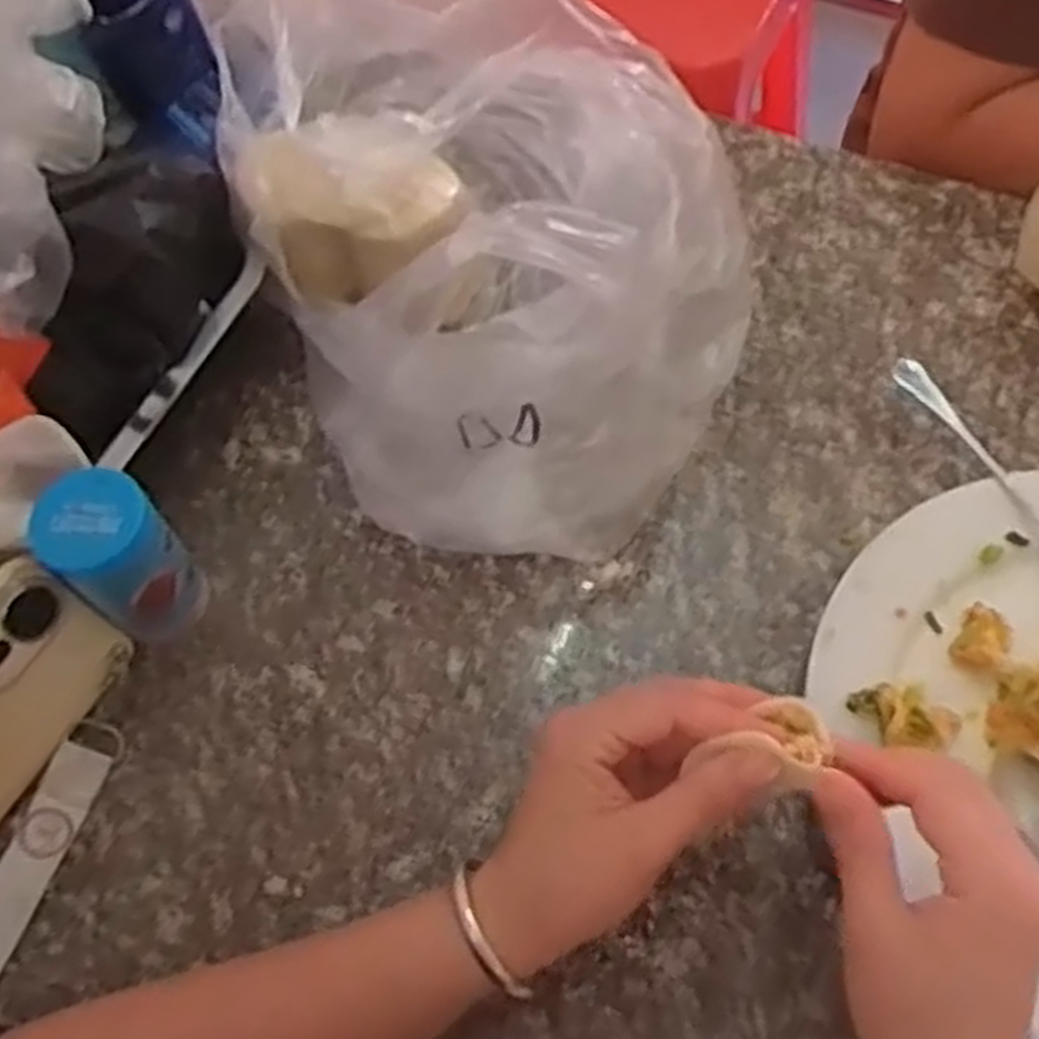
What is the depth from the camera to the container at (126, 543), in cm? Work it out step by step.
Edge pixels: (50, 483), (190, 623)
True size across the line of sight: about 9.0 cm
Size in pixels = sqrt((190 - 50)^2 + (623 - 483)^2) = 198 px
Focal length: about 1080 px
Depth = focal length * true size / size in pixels = 1080 * 9.0 / 198 = 49.1 cm
